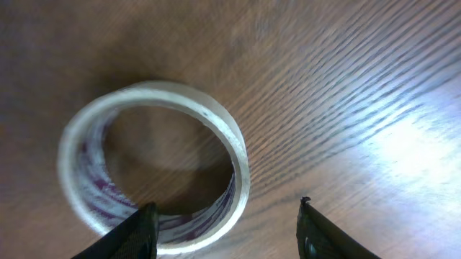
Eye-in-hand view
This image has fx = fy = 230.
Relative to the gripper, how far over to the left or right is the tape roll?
Best guess: 7.0 cm left.
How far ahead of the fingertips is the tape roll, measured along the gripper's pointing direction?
Something like 2.6 cm.
